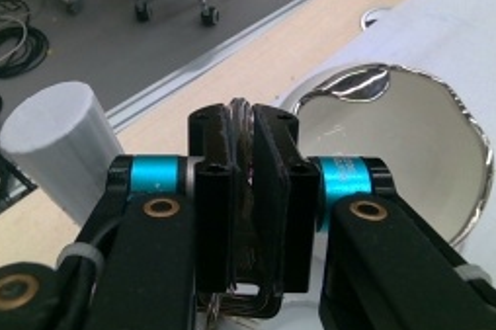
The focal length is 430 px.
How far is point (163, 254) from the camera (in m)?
0.060
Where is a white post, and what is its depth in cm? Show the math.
Position in the image: (57, 143)
Opposite edges: (35, 181), (103, 108)
Size in the image = sqrt((103 - 35)^2 + (181 - 108)^2) = 100 px
Physical size ≈ 1.9 cm
Depth = focal length * physical size / size in the image = 430 * 1.9 / 100 = 8.2 cm
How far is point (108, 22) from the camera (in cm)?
147.9
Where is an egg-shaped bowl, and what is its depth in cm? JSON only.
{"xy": [401, 151], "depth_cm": 30.4}
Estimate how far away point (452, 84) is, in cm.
38.3
